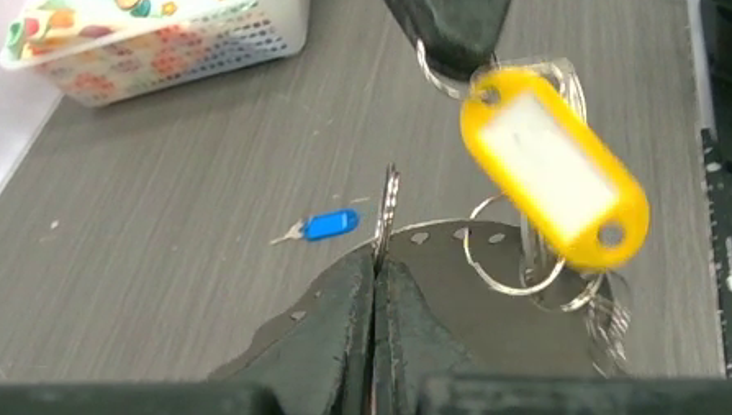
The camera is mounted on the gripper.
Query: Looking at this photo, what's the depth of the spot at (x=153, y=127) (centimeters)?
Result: 76.6 centimeters
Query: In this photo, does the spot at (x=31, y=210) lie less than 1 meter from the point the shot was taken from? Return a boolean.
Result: true
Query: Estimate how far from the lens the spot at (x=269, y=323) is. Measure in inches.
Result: 21.6 inches
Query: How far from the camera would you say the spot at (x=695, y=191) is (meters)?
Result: 0.494 meters
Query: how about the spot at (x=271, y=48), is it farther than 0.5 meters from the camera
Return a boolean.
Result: true
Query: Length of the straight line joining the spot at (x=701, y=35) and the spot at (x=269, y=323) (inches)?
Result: 16.8 inches
